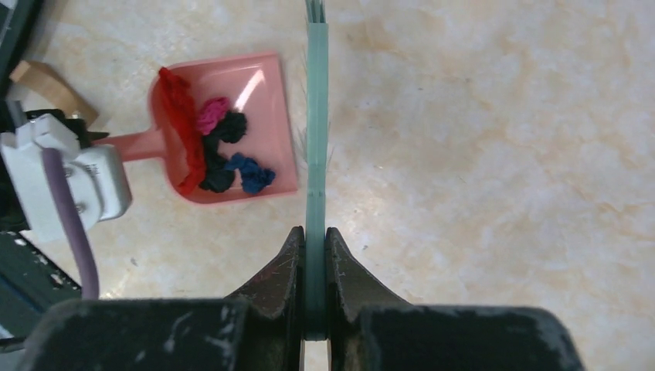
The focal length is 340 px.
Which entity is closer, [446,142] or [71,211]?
[71,211]

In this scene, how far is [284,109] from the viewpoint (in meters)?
0.35

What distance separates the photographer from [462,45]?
0.33 m

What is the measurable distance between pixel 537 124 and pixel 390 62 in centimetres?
16.3

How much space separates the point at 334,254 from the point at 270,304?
0.136 ft

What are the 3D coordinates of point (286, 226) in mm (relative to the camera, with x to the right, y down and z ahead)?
(-46, 43, 381)

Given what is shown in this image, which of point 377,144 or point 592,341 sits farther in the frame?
point 592,341

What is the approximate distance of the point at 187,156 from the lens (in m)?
0.33

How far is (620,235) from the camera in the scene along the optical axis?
362mm

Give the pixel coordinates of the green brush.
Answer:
(316, 139)

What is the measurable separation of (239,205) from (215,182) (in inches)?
1.56

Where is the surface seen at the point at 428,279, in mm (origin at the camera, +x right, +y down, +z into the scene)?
(117, 106, 386)

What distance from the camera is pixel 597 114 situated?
33.4 centimetres

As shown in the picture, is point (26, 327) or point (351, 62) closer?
point (351, 62)

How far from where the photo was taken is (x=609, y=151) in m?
0.34

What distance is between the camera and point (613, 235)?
0.36 meters

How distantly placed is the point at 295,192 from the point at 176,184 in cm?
12.1

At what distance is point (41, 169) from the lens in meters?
0.16
